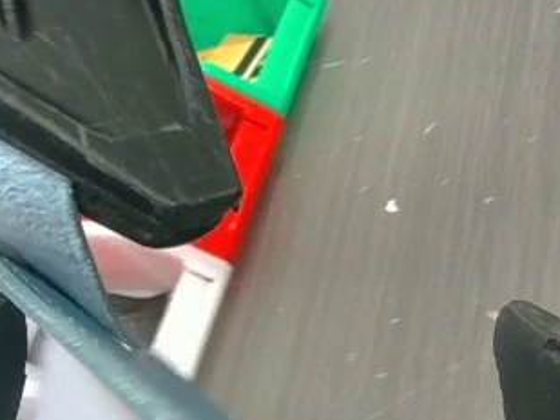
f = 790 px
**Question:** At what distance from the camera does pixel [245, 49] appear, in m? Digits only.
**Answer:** 0.648

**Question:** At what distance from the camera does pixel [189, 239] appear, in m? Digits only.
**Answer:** 0.109

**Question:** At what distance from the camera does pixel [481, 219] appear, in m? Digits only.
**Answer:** 0.475

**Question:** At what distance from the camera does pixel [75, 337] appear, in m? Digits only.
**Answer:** 0.121

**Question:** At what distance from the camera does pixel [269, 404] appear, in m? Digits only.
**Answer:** 0.465

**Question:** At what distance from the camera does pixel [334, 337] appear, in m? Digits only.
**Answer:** 0.472

